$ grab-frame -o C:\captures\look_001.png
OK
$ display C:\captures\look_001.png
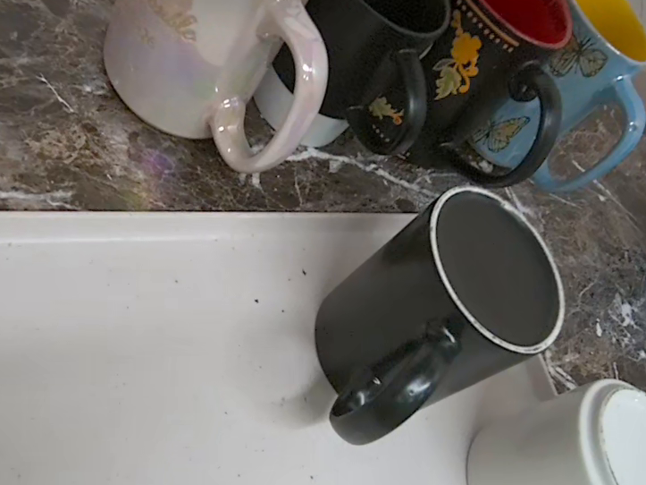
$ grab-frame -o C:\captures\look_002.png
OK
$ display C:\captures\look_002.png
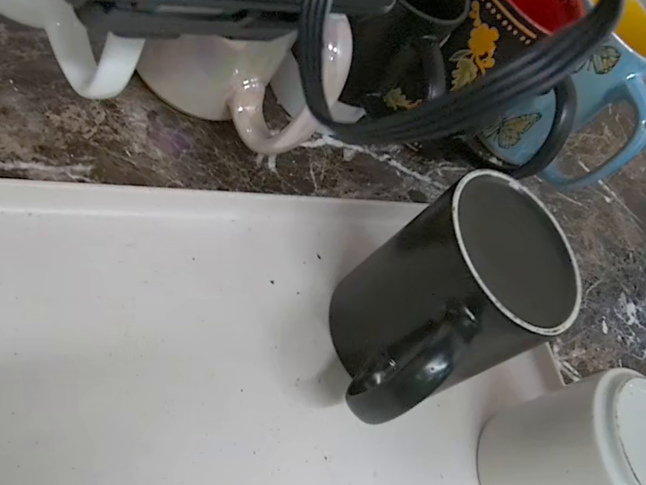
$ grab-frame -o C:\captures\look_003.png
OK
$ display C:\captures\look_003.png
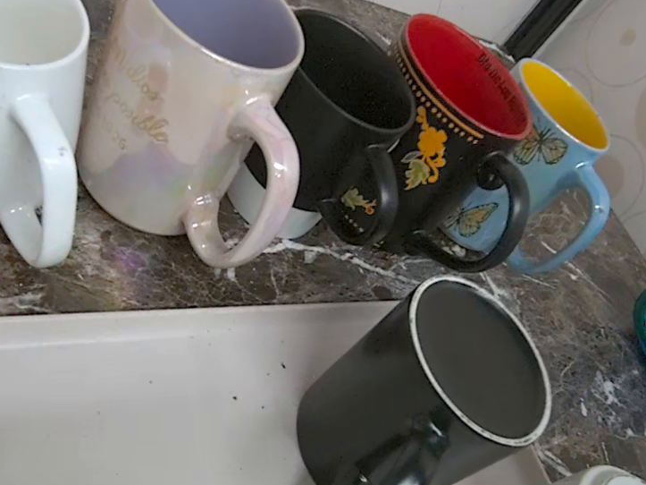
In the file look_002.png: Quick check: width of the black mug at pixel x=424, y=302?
7.3 centimeters.
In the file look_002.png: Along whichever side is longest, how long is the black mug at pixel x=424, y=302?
12.4 centimeters.
